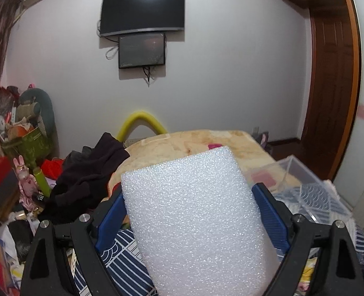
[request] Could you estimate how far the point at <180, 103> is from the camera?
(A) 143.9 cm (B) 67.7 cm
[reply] A
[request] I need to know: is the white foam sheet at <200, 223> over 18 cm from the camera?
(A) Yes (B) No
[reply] B
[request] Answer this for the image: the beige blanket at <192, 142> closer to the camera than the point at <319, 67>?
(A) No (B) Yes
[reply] B
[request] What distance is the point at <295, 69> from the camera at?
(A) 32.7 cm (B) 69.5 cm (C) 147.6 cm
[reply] C
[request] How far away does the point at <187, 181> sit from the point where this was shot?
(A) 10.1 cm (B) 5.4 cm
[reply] A
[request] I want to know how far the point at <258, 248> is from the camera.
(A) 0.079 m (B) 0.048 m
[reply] A
